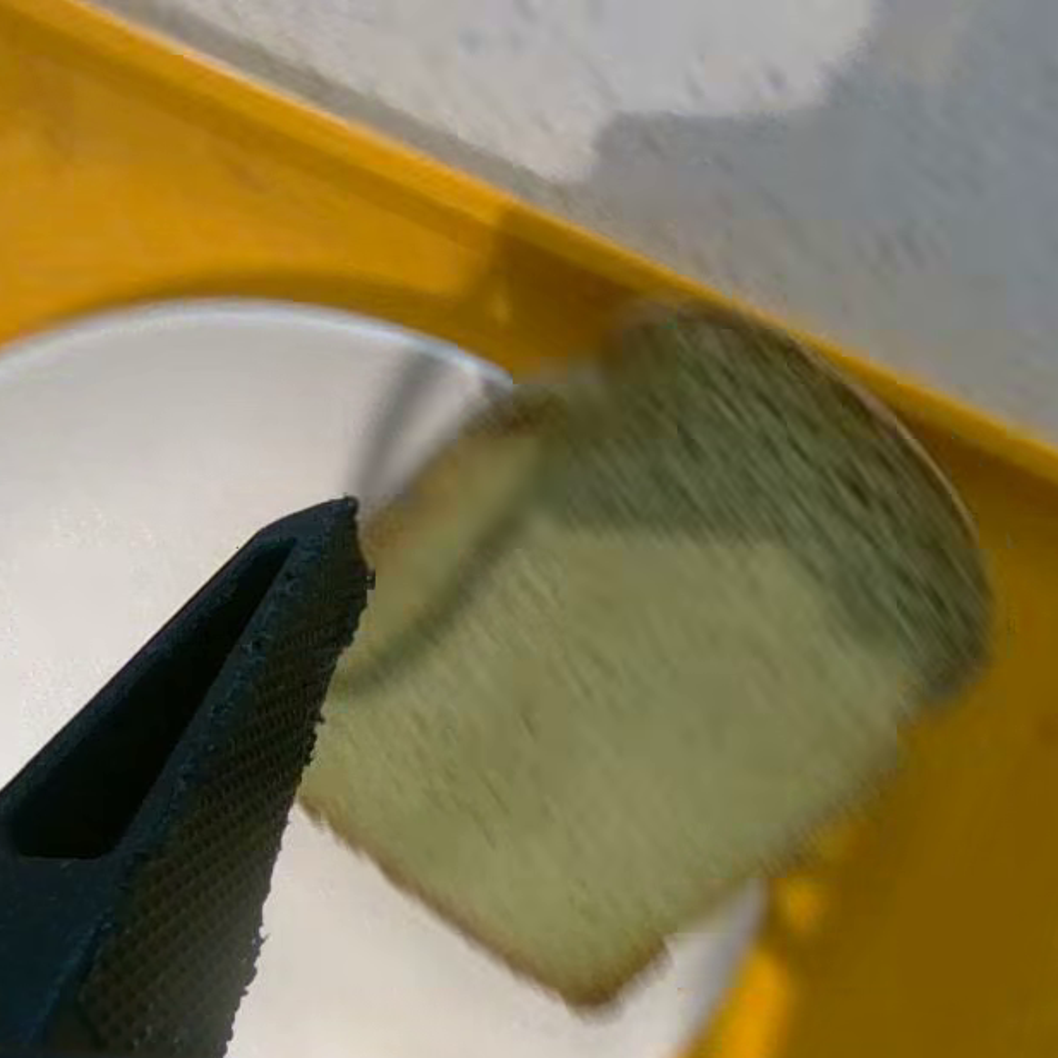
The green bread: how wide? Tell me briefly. Looks like 13.3 cm.
